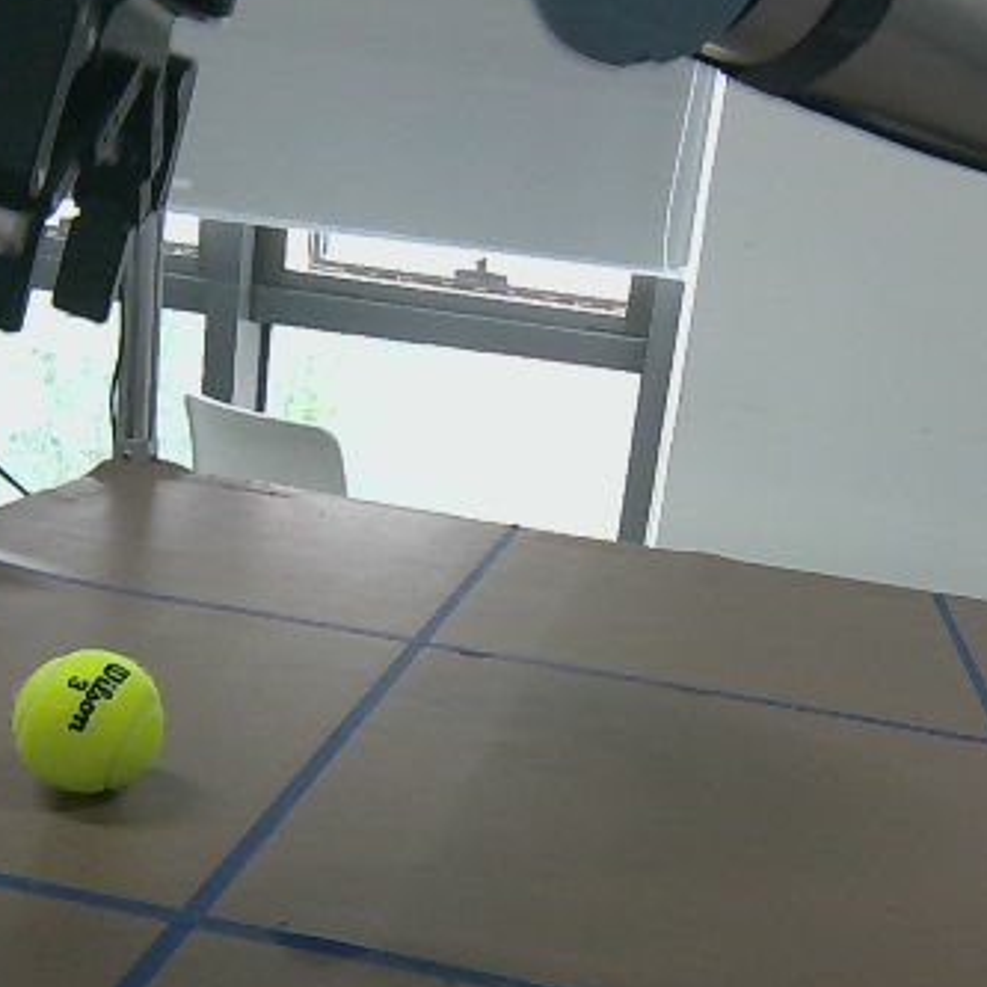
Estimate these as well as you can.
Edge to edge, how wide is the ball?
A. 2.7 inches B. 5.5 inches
A
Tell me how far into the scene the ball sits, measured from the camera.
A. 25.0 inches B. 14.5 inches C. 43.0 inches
A
